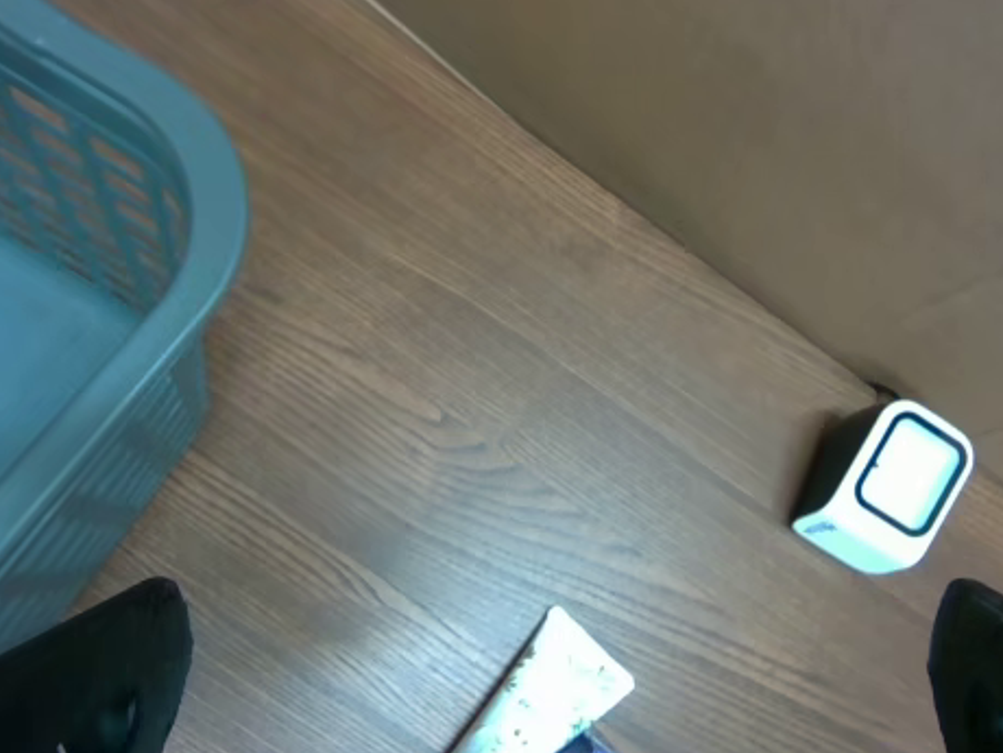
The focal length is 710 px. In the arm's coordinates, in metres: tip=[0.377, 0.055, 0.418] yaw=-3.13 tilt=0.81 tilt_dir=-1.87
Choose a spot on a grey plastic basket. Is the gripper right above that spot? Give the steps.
Grey plastic basket: pixel (49, 182)
Going straight down, the gripper lands at: (348, 595)
Error right in the picture ≈ -0.174 m
Error up in the picture ≈ 0.194 m
Picture right, in the arm's axes = (cos(yaw), sin(yaw)) = (cos(-3.13), sin(-3.13)) = (-1.000, -0.012)
Picture up, in the arm's axes = (-sin(yaw), cos(yaw)) = (0.012, -1.000)
Move = error right × picture right + error up × picture up = -0.174 × (-1.000, -0.012) + 0.194 × (0.012, -1.000) = (0.176, -0.192) m
Target = tip + move = (0.377, 0.055) + (0.176, -0.192) = (0.553, -0.137) m
Length of the move = √(0.176² + (-0.192)²) = 0.260 m
Lined up (within 0.02 m)? 0.260 ≥ 0.02, so no
